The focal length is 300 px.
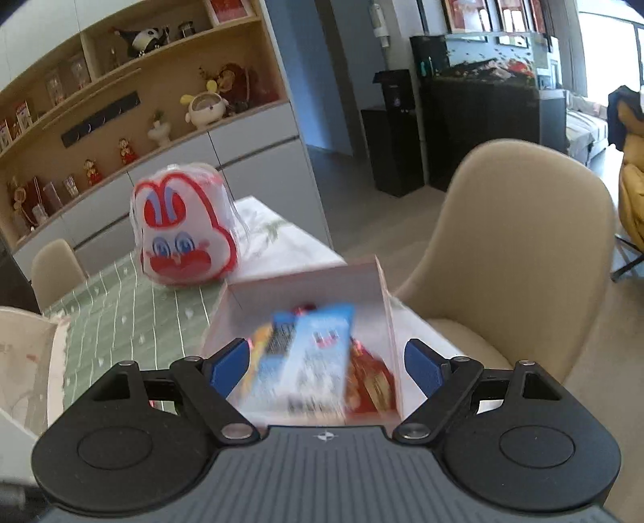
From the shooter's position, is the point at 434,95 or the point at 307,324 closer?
the point at 307,324

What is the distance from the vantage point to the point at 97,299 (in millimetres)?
572

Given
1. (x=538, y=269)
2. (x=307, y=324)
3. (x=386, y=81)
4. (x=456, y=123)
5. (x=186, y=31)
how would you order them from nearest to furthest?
(x=307, y=324), (x=538, y=269), (x=186, y=31), (x=456, y=123), (x=386, y=81)

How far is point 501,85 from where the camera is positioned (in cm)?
125.3

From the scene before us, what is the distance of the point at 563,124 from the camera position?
4.150ft

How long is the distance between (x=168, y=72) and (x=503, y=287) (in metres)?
1.707

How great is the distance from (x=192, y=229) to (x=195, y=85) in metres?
1.308

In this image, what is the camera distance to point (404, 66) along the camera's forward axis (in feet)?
5.887

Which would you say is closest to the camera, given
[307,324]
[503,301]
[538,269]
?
[307,324]

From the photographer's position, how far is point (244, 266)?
0.518m

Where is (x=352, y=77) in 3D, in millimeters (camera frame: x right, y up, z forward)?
(273, 1946, 2543)

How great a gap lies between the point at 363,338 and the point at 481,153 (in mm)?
456

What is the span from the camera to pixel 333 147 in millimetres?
3322

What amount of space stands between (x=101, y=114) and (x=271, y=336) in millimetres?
1633

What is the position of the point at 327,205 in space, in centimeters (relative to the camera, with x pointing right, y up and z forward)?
(1.3, 54.5, 242.4)

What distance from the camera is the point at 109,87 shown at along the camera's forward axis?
1028mm

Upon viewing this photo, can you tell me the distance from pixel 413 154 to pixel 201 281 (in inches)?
83.71

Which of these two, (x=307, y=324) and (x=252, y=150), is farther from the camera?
(x=252, y=150)

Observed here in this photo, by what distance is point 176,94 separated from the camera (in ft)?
4.022

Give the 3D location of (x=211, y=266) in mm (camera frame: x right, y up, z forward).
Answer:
(-189, 10, 472)

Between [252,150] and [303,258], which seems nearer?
[303,258]

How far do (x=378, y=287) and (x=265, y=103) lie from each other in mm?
1373

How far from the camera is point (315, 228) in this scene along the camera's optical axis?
1.668m
